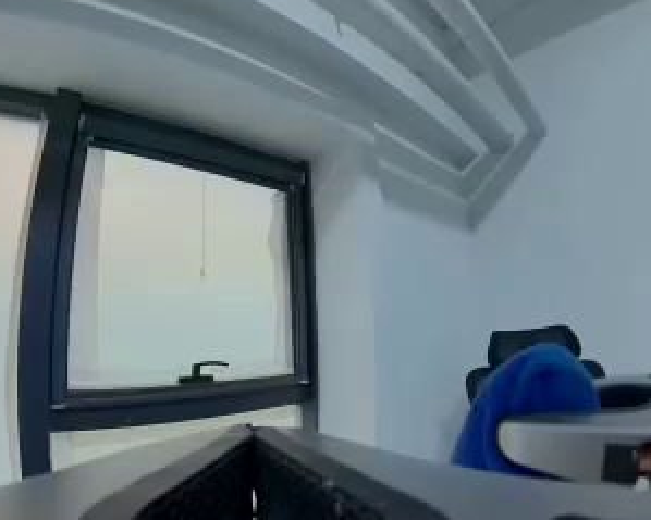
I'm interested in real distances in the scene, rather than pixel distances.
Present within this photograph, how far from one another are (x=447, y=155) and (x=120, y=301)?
1742mm

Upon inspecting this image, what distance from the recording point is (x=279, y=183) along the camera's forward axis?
124.9 cm

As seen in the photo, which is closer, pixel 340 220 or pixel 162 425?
pixel 162 425

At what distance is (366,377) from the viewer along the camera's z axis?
3.423ft

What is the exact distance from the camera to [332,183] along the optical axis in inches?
48.60

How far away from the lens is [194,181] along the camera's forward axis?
1.054 m

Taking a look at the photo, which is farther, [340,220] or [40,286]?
[340,220]

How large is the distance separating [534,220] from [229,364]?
64.14 inches

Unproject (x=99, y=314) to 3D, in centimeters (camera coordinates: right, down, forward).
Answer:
(-62.3, 15.6, 76.7)

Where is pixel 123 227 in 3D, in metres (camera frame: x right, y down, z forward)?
(-0.600, -0.101, 0.856)

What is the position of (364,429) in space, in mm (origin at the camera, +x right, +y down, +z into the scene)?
(143, 551, 1020)

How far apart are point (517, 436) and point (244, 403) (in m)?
0.971

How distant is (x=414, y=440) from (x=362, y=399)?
0.395m

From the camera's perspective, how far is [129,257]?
856mm

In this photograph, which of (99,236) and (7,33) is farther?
(99,236)

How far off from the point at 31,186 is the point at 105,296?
1.230 ft

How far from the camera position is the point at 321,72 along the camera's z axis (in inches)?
41.00

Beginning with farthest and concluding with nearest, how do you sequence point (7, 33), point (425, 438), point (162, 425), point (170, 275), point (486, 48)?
1. point (425, 438)
2. point (486, 48)
3. point (170, 275)
4. point (162, 425)
5. point (7, 33)

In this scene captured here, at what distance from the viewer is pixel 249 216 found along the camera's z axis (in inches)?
46.93

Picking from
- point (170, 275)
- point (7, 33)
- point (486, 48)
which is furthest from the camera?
point (486, 48)

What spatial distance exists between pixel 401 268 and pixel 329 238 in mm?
311

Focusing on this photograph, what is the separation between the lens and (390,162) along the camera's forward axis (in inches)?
55.04

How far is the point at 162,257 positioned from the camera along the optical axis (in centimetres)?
93.0
